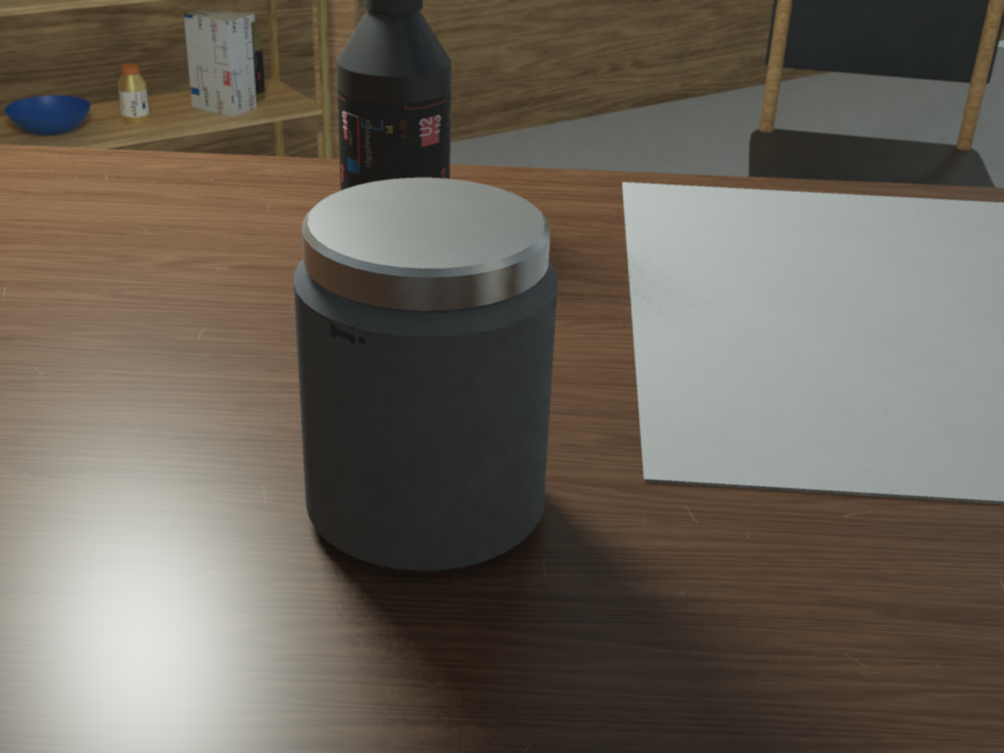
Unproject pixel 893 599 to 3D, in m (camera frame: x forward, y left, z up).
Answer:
(0.414, -0.133, -0.076)

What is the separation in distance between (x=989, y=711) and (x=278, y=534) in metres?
0.24

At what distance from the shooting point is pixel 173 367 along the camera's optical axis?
535 mm

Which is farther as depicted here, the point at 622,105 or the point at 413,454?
the point at 622,105

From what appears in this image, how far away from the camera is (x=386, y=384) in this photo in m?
0.38

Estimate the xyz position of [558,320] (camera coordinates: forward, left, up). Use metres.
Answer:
(0.589, -0.027, 0.027)

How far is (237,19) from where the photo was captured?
221.0 cm

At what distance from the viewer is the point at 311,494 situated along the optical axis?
1.386 ft

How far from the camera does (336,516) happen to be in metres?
0.41

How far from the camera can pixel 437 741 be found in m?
0.35

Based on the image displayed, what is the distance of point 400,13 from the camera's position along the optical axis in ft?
2.01

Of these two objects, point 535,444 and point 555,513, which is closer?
point 535,444

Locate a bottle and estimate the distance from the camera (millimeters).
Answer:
[393,97], 617 millimeters

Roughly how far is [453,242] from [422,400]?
0.05m

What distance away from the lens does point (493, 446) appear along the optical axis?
39.3 cm

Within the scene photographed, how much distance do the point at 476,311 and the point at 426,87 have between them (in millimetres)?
281

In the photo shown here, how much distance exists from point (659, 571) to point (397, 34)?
0.32 meters

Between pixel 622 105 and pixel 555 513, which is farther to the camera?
pixel 622 105
